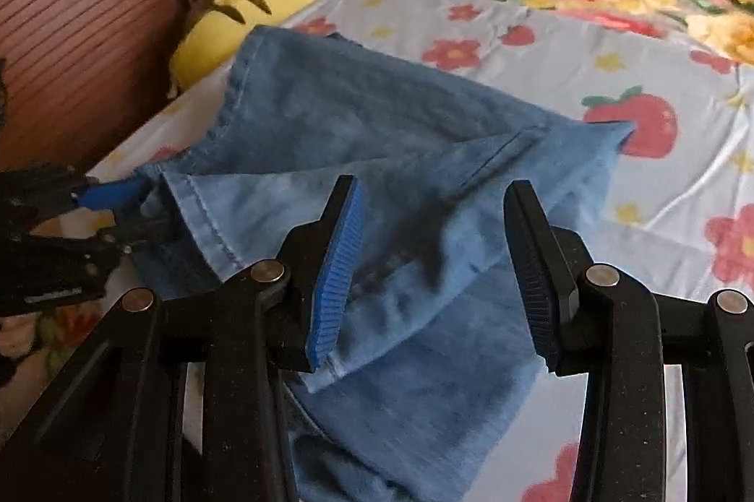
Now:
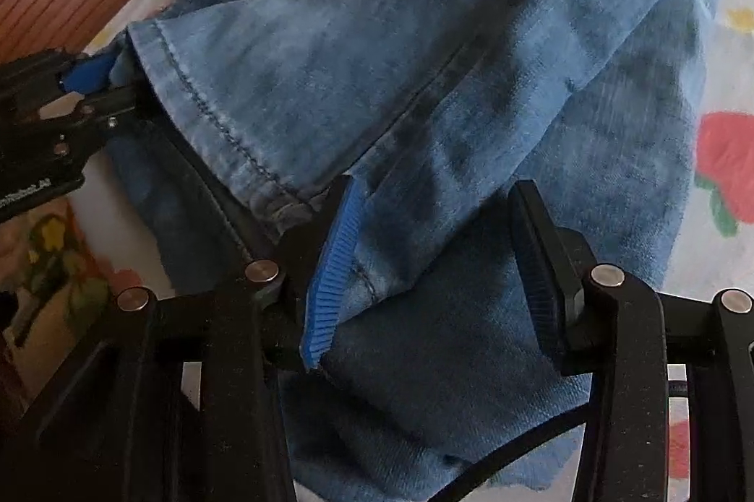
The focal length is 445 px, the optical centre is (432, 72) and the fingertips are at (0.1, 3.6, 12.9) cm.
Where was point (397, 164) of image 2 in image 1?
[362, 299]
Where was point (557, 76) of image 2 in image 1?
[466, 262]
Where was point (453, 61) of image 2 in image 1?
[405, 249]
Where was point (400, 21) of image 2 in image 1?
[372, 215]
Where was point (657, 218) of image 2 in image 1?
[526, 358]
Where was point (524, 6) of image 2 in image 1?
[451, 215]
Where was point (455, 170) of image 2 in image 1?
[399, 310]
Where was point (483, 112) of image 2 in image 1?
[420, 281]
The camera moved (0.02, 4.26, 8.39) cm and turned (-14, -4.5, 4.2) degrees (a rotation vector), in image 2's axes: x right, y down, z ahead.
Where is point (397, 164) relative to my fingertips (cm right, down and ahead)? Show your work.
Match in image 1: (362, 299)
Lens distortion: too large to triangulate
Estimated depth ≈ 12.4 cm
Right of the camera = (x - centre x) · depth / focal length = (397 - 432) · 12.4 / 445 = -1.0 cm
Down from the camera = (y - centre y) · depth / focal length = (164 - 72) · 12.4 / 445 = 2.6 cm
Offset = (right, down, depth) - fingertips = (-1.0, 2.6, 12.4) - (0.1, 3.6, 12.9) = (-1.1, -1.0, -0.5) cm
Between the fingers? maybe
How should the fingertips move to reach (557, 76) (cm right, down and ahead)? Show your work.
Match in image 1: (466, 262)
Lens distortion: too large to triangulate
Estimated depth ≈ 13.3 cm
Right of the camera = (x - centre x) · depth / focal length = (557 - 432) · 13.3 / 445 = 3.7 cm
Down from the camera = (y - centre y) · depth / focal length = (76 - 72) · 13.3 / 445 = 0.1 cm
Offset = (right, down, depth) - fingertips = (3.7, 0.1, 13.3) - (0.1, 3.6, 12.9) = (3.6, -3.5, 0.4) cm
Between the fingers? no
